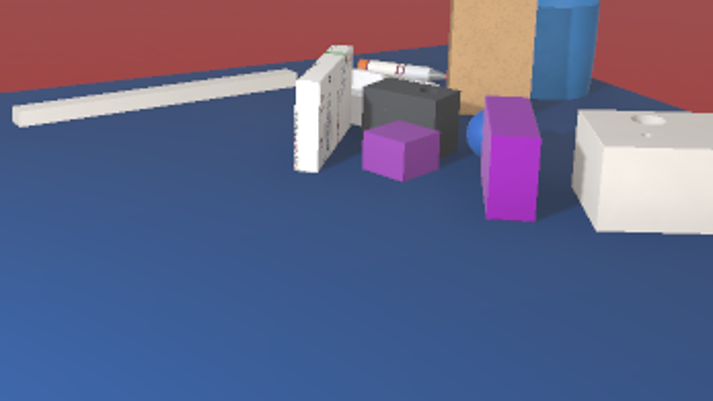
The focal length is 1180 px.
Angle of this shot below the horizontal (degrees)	21
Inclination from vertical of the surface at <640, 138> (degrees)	89
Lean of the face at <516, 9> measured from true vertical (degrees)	0
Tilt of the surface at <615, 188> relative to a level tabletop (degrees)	90
